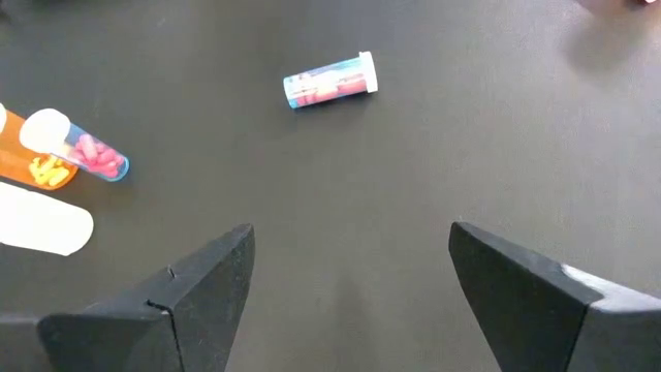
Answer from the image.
<question>Are both of these false from the camera's view: 'the orange bottle at (28,166) is left of the gripper' and 'the gripper is right of the orange bottle at (28,166)'?</question>
<answer>no</answer>
<question>Suppose the right side of the image were blacked out. Would the orange bottle at (28,166) be hidden?</question>
<answer>no</answer>
<question>Would a rightward sideways sweep of the gripper, in the camera's view, be the direction that could clip the white cap at (46,125)?</question>
<answer>no</answer>
